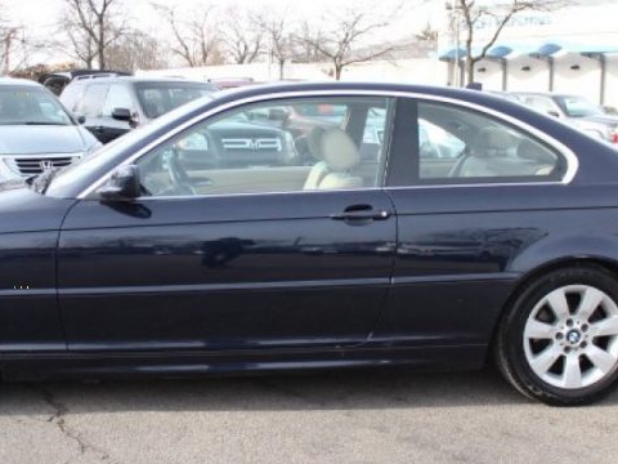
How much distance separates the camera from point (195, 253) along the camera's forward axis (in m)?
3.85

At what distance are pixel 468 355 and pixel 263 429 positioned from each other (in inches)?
43.2

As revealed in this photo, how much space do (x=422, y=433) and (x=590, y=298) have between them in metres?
1.10

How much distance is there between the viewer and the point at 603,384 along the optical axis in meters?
4.26

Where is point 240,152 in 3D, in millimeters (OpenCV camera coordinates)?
(-356, -409, 4245)

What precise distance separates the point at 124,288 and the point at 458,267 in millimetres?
1610

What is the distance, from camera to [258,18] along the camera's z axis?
62.1 meters

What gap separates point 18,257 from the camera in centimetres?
381

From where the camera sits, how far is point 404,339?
13.5 ft

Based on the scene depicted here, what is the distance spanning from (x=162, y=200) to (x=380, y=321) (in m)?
1.21

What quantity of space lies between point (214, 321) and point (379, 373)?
1144mm

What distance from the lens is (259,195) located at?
3970mm

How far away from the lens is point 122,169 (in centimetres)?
386

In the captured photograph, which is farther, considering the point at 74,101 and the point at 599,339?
the point at 74,101

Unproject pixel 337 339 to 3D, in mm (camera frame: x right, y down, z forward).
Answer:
(141, 526, 4060)

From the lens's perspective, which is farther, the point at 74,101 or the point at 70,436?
the point at 74,101

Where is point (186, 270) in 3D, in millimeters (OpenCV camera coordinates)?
(-578, 178, 3857)

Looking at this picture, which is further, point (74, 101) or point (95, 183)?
point (74, 101)

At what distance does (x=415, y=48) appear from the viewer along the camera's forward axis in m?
58.5

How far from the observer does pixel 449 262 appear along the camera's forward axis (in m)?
4.03

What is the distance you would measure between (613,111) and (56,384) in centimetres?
3711
